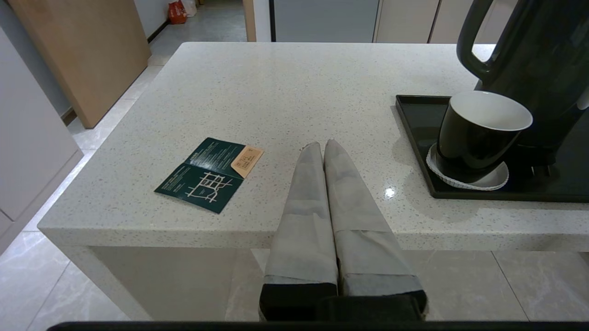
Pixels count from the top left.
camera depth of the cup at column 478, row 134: 33 cm
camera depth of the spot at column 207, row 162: 43 cm
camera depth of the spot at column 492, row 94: 38 cm
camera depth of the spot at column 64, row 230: 36 cm
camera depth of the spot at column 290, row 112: 53 cm
